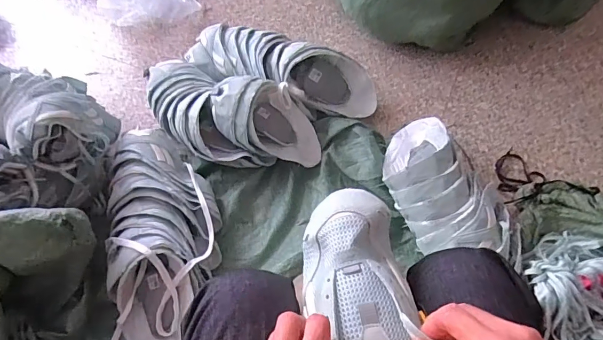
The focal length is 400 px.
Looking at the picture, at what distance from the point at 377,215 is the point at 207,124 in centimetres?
61.1

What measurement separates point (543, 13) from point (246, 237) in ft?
3.338

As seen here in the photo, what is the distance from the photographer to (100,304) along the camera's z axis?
77.7cm

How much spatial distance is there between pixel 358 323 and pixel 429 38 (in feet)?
2.983

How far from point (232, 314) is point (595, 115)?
105.6cm

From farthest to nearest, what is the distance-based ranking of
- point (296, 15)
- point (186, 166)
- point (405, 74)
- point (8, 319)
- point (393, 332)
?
point (296, 15) → point (405, 74) → point (186, 166) → point (8, 319) → point (393, 332)

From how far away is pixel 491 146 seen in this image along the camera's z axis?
3.202ft

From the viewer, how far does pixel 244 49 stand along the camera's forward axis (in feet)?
3.254

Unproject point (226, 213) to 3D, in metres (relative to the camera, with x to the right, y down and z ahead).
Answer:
(-0.167, 0.096, 0.890)

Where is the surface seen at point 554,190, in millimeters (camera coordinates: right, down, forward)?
(547, 44, 863)

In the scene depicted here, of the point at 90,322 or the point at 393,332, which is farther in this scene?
the point at 90,322

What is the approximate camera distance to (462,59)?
1.139 metres

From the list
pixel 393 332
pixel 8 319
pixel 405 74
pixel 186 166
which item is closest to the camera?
pixel 393 332

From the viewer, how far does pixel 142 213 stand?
794 mm

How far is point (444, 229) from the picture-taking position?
734 mm

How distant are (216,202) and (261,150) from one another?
15.9 cm

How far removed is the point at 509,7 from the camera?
1136 millimetres

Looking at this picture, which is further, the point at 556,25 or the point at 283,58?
the point at 556,25

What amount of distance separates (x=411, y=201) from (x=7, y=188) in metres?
0.739

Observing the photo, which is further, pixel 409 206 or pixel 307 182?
pixel 307 182

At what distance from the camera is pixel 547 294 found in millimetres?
659

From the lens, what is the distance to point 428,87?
108.9 cm

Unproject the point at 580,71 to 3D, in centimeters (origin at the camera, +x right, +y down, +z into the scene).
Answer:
(75.7, -26.6, 108.6)
